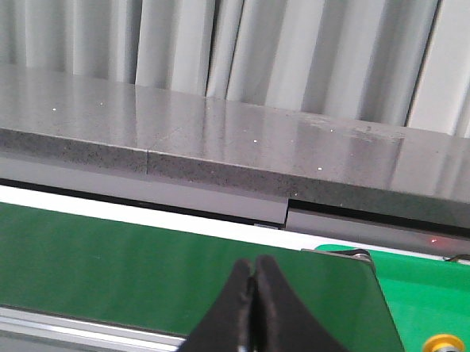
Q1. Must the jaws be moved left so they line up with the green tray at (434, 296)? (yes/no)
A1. No.

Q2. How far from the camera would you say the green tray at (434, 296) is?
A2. Roughly 48.9 cm from the viewpoint.

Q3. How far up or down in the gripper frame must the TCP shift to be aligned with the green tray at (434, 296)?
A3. That's 23.5 cm down, gripper frame.

